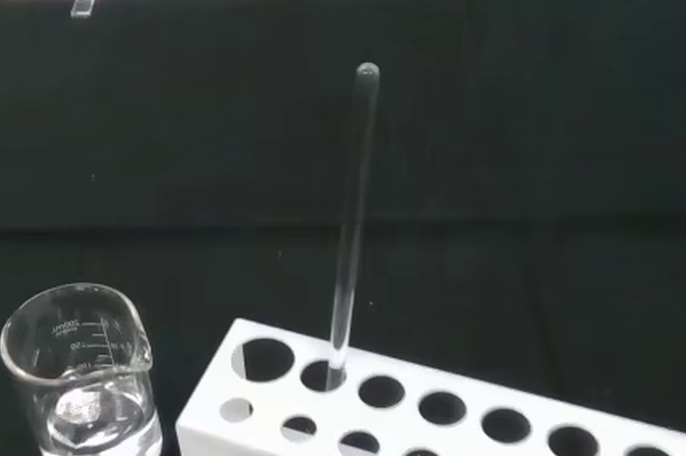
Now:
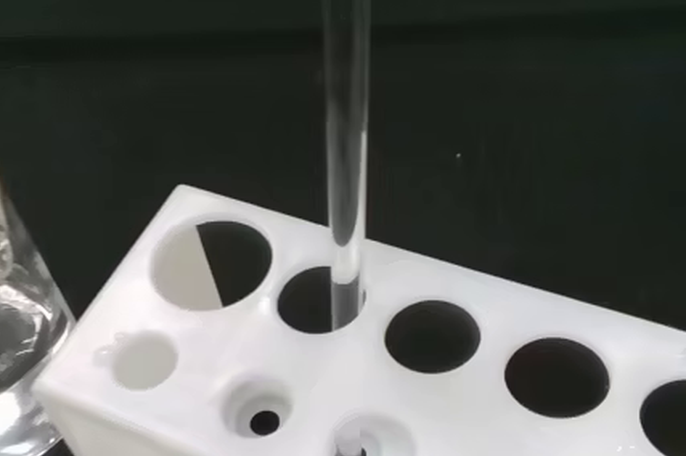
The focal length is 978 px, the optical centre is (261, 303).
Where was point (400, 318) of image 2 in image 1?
[364, 384]
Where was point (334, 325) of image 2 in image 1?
[329, 389]
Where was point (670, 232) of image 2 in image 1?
[496, 346]
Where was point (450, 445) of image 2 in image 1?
[395, 441]
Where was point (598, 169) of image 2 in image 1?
[453, 310]
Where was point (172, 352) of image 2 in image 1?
[249, 404]
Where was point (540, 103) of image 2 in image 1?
[417, 270]
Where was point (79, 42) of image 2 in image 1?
[115, 228]
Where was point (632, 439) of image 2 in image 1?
[477, 433]
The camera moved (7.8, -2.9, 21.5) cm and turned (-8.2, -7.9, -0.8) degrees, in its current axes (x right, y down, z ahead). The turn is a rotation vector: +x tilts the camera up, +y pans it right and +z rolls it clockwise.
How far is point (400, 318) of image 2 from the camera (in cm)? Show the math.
Match in image 1: (364, 384)
Lens distortion: small
Without the rotation = (364, 384) rotated by (8.2, 7.9, 0.8) degrees = (503, 246)
Disparity in x = 503 − 400 = 103 px
Pixels from centre = 503 − 261 = 242 px
Depth = (focal length × move right − pixels from centre × move ahead) ÷ disparity = (978 × 7.8 − 242 × 21.5) ÷ 103 = (7628.4 − 5203) ÷ 103 = 2425.4 ÷ 103 = 23.5 cm
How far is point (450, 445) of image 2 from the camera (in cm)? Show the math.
Match in image 1: (395, 441)
Lens distortion: small
Without the rotation = (395, 441) rotated by (8.2, 7.9, 0.8) degrees = (533, 305)
Disparity in y = 305 − 445 = -140 px
Pixels from centre = 305 − 303 = 2 px
Depth = (focal length × move down − pixels from centre × move ahead) ÷ disparity = (978 × (-2.9) − 2 × 21.5) ÷ (-140) = (-2836.2 − 43) ÷ (-140) = -2879.2 ÷ (-140) = 20.6 cm
